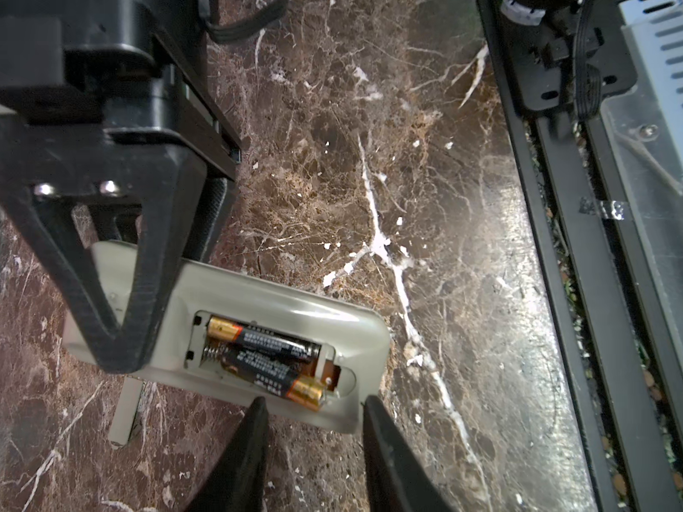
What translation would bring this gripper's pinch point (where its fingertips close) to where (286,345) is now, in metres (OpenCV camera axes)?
(-0.011, -0.016, 0.015)

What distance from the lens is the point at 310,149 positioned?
282 mm

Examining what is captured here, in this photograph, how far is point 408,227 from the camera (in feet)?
0.820

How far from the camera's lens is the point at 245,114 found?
0.307 metres

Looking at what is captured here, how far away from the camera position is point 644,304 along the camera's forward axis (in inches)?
8.22

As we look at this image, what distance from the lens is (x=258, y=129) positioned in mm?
300

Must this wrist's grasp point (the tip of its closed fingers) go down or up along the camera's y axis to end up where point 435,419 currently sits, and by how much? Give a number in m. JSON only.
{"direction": "down", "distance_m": 0.065}

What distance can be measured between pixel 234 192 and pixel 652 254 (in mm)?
268

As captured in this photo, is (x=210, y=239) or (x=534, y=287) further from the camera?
(x=534, y=287)

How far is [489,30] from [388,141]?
12.2 centimetres

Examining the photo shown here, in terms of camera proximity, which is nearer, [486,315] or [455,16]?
[486,315]

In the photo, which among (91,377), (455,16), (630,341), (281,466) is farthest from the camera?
(91,377)

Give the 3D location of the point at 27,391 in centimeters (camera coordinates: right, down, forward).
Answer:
(-38.3, 15.5, 31.8)

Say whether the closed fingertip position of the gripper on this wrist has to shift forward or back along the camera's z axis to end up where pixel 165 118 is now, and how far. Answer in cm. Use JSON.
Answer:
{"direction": "back", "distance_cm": 1.8}

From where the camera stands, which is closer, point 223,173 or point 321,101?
point 223,173

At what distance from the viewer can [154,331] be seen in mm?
102

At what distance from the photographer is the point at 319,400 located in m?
0.109

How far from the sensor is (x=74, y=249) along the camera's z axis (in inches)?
3.68

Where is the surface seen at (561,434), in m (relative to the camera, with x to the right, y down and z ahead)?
(0.143, 0.109, 0.208)

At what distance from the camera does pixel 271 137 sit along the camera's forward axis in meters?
0.294

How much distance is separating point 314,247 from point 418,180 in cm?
10.6

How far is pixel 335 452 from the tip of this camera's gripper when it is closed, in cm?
17.1

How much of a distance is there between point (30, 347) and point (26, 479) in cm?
13.7

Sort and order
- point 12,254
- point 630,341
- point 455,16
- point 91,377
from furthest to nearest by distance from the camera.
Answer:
point 12,254
point 91,377
point 455,16
point 630,341

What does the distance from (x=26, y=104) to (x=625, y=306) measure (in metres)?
0.316

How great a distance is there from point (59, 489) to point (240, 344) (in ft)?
1.235

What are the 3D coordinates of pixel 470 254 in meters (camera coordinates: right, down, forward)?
(0.099, -0.002, 0.236)
